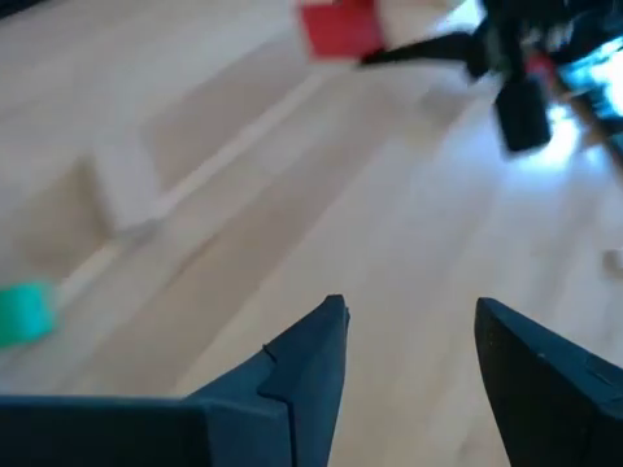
> A scanner reads this picture one horizontal line at a time, beginning with the bottom line. Which of the red block at (342, 25) or the green block at (4, 317) does it reach first?
the green block
> If this photo were mirrored left-to-right, would the green block at (4, 317) appear on the left or right of the red block at (342, 25)?
right
